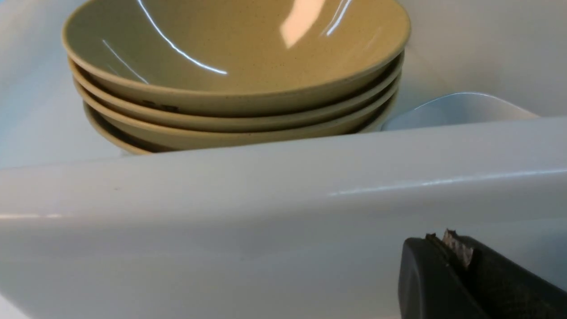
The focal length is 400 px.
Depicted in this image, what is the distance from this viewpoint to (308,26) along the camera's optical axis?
361 millimetres

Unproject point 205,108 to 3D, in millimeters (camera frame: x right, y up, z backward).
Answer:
(-38, 25, -199)

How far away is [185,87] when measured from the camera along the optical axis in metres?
0.330

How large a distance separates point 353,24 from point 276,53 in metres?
0.072

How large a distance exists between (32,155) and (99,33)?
0.140 meters

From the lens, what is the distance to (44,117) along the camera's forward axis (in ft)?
1.306

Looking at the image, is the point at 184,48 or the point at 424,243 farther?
the point at 184,48

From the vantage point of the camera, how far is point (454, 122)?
315 millimetres

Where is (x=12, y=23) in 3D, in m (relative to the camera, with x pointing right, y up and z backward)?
(-0.382, 0.192, -0.575)

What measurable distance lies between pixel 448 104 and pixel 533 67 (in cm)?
9.3

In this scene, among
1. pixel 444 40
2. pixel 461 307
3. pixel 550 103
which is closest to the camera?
pixel 461 307

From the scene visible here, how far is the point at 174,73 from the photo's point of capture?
33.1 cm

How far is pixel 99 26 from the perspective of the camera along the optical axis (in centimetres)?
28.8

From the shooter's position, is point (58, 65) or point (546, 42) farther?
point (58, 65)

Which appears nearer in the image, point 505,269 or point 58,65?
point 505,269

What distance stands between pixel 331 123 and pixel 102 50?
17.0 centimetres

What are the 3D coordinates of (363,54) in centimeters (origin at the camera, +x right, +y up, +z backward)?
(6.0, 7.9, -30.8)

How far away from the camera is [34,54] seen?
1.654 ft

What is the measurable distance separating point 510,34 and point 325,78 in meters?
0.182

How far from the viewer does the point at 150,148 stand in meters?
0.223

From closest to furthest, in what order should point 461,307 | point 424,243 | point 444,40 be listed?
point 461,307, point 424,243, point 444,40

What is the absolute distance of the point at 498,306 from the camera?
0.284 feet
